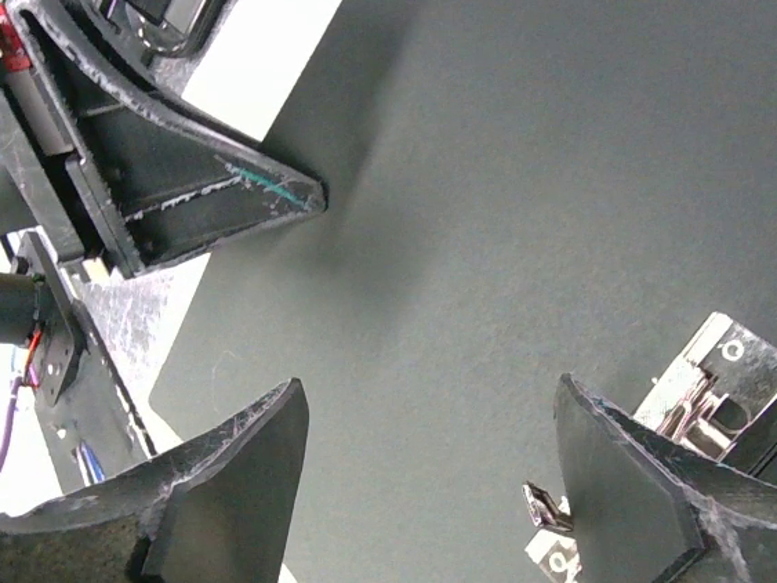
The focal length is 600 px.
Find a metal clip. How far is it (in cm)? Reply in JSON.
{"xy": [729, 375], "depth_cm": 16.6}
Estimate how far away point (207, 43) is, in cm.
38.9
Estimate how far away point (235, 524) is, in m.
0.10
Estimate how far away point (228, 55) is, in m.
0.37
